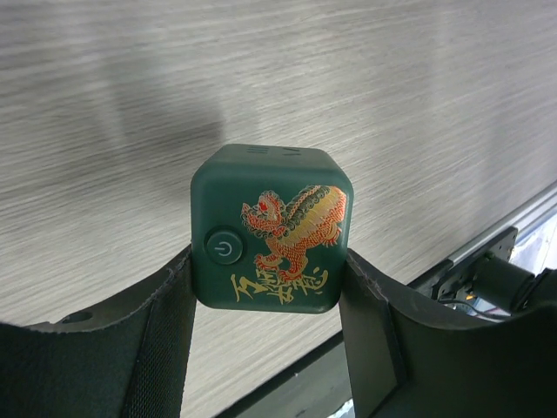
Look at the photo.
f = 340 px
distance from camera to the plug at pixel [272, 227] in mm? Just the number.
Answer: 118
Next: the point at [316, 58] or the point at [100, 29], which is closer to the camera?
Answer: point at [100, 29]
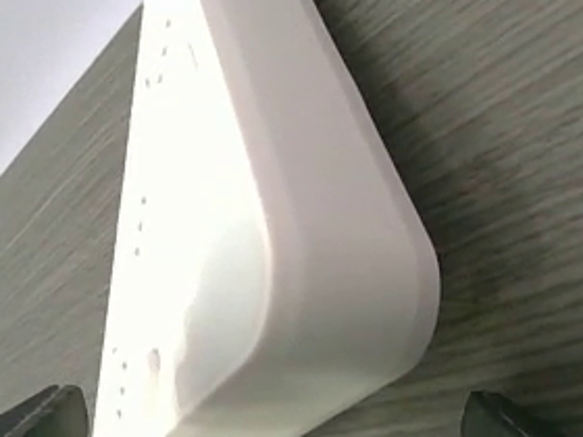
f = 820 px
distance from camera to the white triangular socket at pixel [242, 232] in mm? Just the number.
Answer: 134
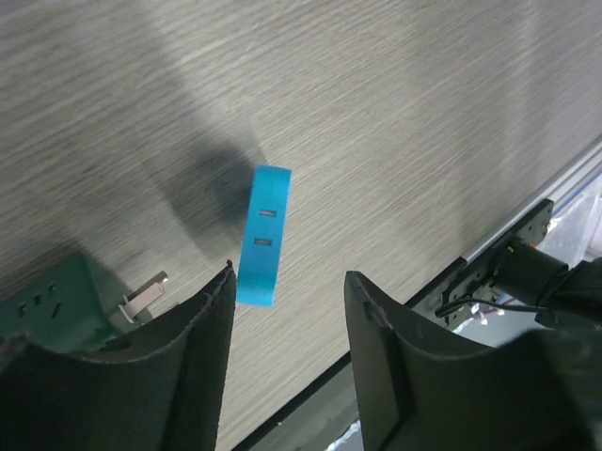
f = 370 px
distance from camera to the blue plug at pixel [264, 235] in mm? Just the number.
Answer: 159
